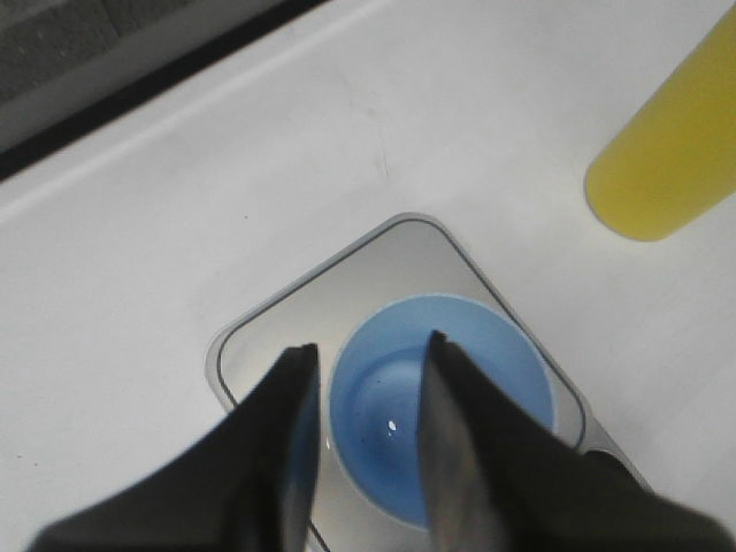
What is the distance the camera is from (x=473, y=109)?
367 mm

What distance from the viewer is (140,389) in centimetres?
29.2

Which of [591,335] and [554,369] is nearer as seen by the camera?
[554,369]

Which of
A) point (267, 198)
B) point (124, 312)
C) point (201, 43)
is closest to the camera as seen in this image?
point (124, 312)

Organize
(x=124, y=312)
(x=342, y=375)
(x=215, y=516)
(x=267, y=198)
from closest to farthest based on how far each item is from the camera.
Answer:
1. (x=215, y=516)
2. (x=342, y=375)
3. (x=124, y=312)
4. (x=267, y=198)

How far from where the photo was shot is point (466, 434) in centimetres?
8.2

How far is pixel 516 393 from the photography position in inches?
7.97

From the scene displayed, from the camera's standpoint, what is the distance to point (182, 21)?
331 millimetres

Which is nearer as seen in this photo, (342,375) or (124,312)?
(342,375)

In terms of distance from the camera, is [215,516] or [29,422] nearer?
[215,516]

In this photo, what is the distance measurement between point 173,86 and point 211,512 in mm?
349

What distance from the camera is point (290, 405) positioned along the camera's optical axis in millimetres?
90

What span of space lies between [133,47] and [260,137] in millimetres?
85

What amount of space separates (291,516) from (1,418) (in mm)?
265

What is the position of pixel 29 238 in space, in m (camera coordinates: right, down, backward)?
(-0.189, -0.007, -0.317)

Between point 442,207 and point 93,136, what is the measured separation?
214 mm

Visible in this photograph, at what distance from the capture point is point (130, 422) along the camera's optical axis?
28.7 cm

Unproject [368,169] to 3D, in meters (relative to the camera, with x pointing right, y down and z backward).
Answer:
(0.000, -0.050, -0.347)

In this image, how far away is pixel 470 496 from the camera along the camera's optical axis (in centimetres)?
7.8

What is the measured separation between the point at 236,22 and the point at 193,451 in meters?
0.34

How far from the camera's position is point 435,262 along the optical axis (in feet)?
0.94

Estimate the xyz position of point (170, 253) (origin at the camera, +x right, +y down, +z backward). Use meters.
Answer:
(-0.112, 0.002, -0.319)

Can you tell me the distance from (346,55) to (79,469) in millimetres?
285
